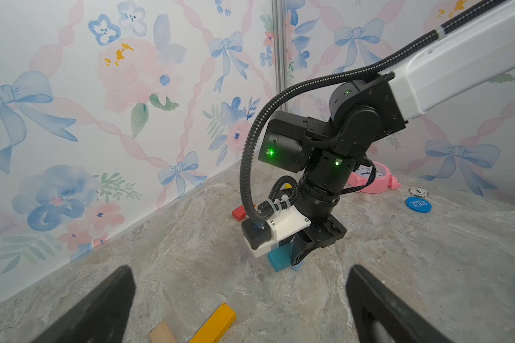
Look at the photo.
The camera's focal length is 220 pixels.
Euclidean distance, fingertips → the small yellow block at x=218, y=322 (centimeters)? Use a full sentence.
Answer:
The straight-line distance between the gripper tips and the small yellow block at x=218, y=322 is 35 cm.
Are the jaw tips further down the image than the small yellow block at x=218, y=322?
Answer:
No.
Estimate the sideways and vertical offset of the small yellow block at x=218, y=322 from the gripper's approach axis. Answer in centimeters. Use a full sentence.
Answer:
To center the small yellow block at x=218, y=322 on the tool axis, the gripper moves 4 cm left and 32 cm down.
